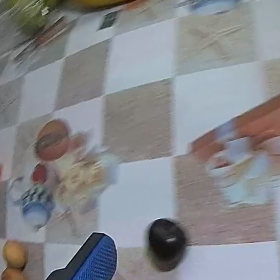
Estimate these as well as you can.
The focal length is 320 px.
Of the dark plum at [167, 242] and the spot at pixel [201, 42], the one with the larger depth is the spot at pixel [201, 42].
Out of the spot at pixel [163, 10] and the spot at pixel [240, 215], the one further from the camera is the spot at pixel [163, 10].
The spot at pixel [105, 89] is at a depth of 10.7 inches.
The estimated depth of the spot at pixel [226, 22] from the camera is 9.0 inches.
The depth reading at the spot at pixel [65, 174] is 10.6 inches.
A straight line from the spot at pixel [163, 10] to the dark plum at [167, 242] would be 7.9 inches long.
